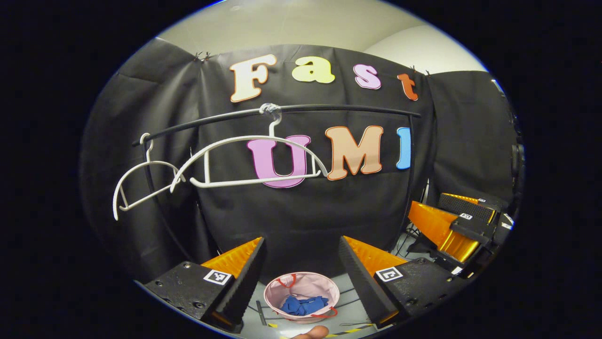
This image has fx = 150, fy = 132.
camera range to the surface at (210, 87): 22.9 in
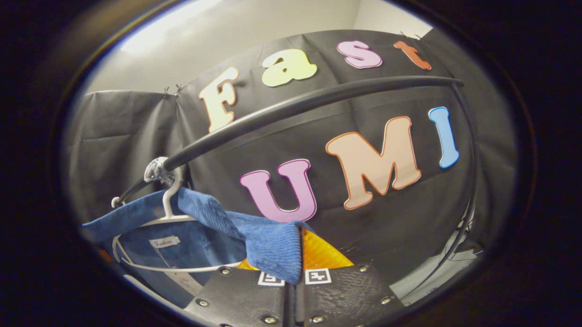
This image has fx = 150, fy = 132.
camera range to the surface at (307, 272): 2.5 in
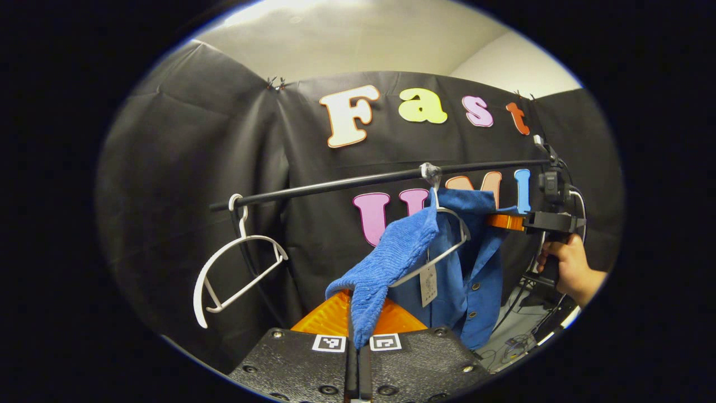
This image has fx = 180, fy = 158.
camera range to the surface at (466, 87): 25.1 in
